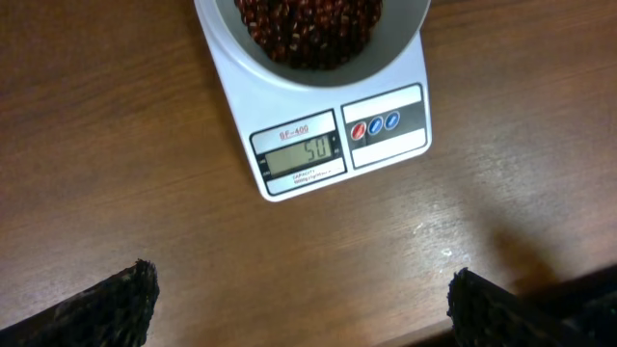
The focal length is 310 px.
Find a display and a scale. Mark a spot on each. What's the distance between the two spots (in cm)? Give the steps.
Display: at (311, 150), depth ~ 25.0 cm
Scale: at (331, 124), depth ~ 24.5 cm
Gap across the image ~ 2.5 cm
Depth gap = 25.0 - 24.5 = 0.5 cm
Straight-line distance = sqrt(gap across the image**2 + depth gap**2) = sqrt(2.5**2 + 0.5**2) = 2.5 cm
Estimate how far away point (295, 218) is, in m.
0.283
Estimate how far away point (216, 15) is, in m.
0.157
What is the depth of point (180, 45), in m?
0.232
